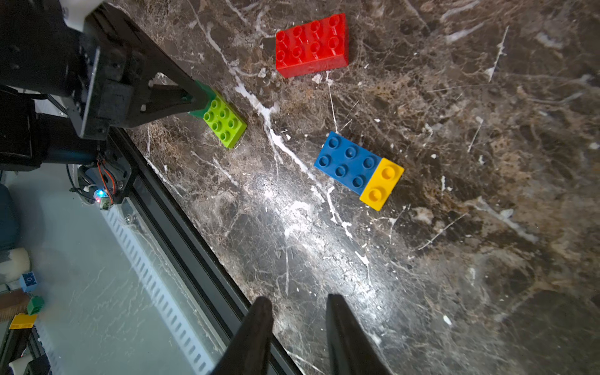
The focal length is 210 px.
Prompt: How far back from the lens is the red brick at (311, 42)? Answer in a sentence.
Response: The z-distance from the camera to the red brick at (311, 42) is 177 mm.

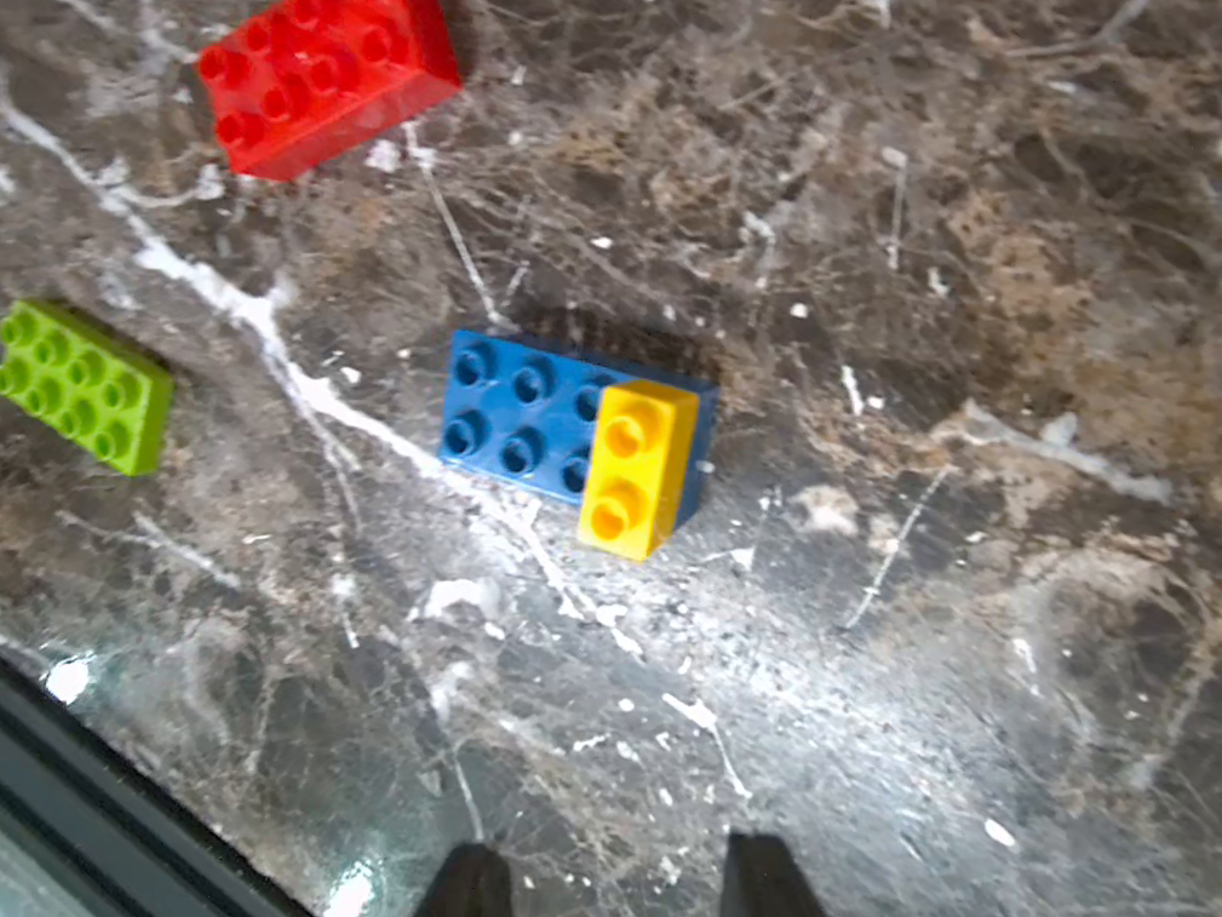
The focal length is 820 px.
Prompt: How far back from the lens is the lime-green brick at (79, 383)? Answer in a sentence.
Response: The z-distance from the camera to the lime-green brick at (79, 383) is 260 mm.

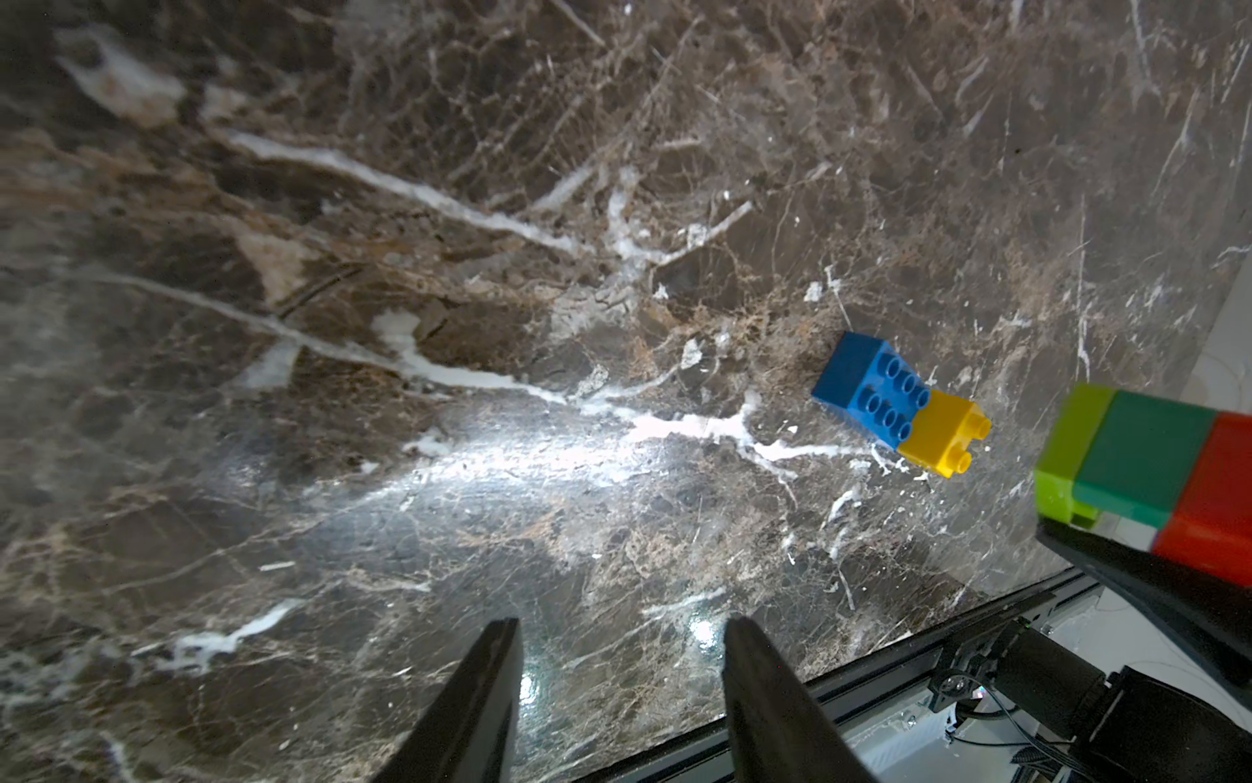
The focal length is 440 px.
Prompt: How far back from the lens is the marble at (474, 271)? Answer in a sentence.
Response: The z-distance from the camera to the marble at (474, 271) is 121 mm.

